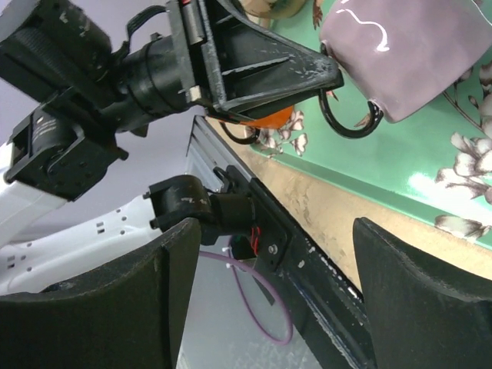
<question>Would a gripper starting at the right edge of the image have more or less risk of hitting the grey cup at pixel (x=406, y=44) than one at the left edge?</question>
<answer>more</answer>
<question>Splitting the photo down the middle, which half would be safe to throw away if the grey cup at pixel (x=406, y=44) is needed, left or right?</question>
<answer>left</answer>
